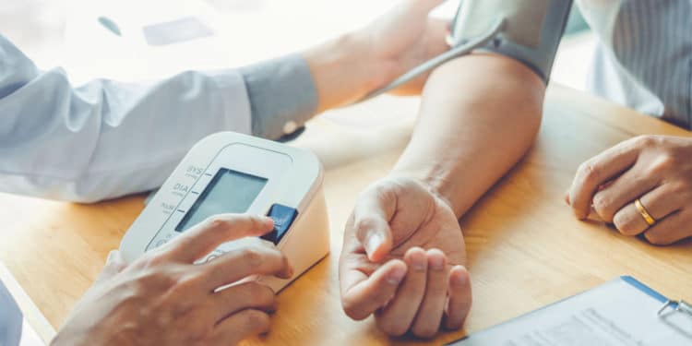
Please report the distance between the lens and the shirt cuff near [280, 95]. Tell me briefly.
=> Somewhere near 892 mm.
Determine the distance from the shirt cuff near [280, 95] to the blood pressure monitor near [240, 191]. Tell me briefly.
=> Just about 202 mm.
How far away from the viewer does the digital display screen near [223, 196] sit? Tell me briefly.
=> Close to 707 mm.
depth from camera for the blood pressure monitor near [240, 191]
Answer in a sentence.
=> That's 709 mm.
Please tell me the depth of point [510, 268] as seen from the camera. Answer in a sentence.
=> It's roughly 707 mm from the lens.
Guess how far point [583, 149] is from the lens. Tell me briefly.
=> About 846 mm from the camera.
Depth to point [585, 177], please. Answer in a sentence.
=> It's about 744 mm away.
